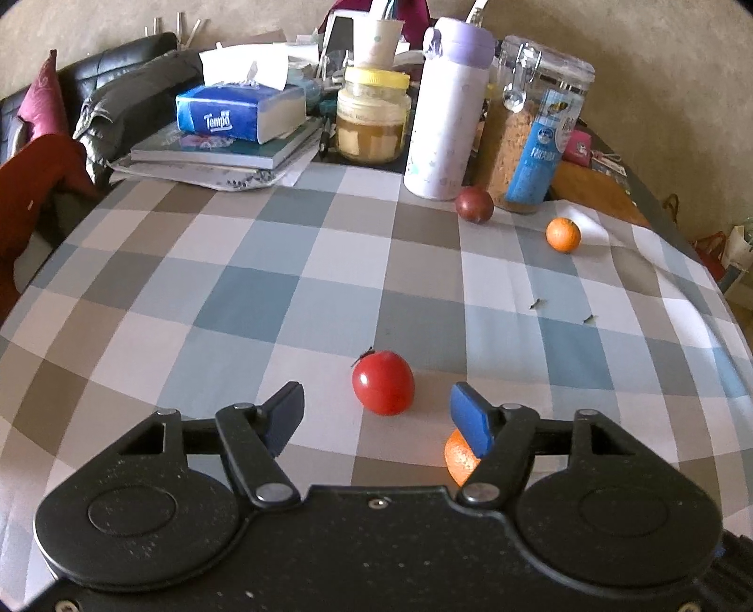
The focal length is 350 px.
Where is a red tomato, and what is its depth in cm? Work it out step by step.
Location: (384, 382)
Endpoints: (383, 350), (383, 415)
Apparent size = 415 - 350 = 65 px
Actual size ≈ 3.7 cm
Depth = focal length * actual size / apparent size = 350 * 3.7 / 65 = 19.9 cm
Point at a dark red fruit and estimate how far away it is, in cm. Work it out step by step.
Location: (474, 204)
Endpoints: (458, 195), (492, 215)
Apparent size = sqrt((492 - 458)^2 + (215 - 195)^2) = 39 px
Actual size ≈ 3.9 cm
Depth = focal length * actual size / apparent size = 350 * 3.9 / 39 = 35.0 cm
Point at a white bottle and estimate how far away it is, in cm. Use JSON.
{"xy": [447, 112], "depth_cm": 29.6}
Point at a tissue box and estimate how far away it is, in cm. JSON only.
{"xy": [240, 110], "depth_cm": 35.2}
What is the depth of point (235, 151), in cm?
36.9
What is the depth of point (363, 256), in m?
0.294
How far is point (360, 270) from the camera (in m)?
0.282
